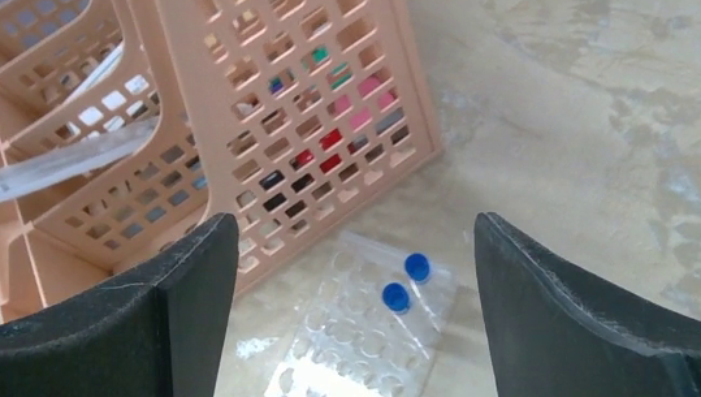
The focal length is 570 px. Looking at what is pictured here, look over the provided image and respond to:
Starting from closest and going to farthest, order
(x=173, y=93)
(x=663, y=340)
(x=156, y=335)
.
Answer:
(x=663, y=340), (x=156, y=335), (x=173, y=93)

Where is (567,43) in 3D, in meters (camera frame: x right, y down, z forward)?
(0.165, -0.117, 0.418)

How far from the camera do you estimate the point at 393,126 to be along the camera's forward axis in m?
0.351

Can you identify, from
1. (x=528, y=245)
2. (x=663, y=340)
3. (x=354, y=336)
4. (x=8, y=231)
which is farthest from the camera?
(x=8, y=231)

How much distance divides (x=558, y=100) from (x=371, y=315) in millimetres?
201

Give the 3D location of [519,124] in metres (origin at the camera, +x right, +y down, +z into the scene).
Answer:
(0.121, -0.053, 0.400)

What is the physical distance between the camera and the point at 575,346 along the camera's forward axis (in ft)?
0.265

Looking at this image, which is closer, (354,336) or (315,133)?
(315,133)

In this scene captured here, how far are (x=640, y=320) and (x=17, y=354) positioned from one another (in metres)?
0.076

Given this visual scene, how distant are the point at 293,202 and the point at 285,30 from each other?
0.128m

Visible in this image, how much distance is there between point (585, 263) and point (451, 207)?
0.092 metres

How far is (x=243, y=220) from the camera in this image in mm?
342

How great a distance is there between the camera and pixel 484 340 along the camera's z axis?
0.344 metres

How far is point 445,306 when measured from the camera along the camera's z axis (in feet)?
1.178

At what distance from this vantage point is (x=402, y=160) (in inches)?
15.34

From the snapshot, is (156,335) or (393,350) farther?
(393,350)

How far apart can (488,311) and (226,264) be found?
63 millimetres

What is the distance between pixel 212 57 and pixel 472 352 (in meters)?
0.226

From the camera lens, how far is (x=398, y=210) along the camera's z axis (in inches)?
15.59

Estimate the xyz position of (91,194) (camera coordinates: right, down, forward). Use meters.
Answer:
(-0.167, -0.003, 0.367)

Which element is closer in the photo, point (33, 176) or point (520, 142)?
point (33, 176)

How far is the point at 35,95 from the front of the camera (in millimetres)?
472

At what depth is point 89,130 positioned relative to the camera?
42.7 cm
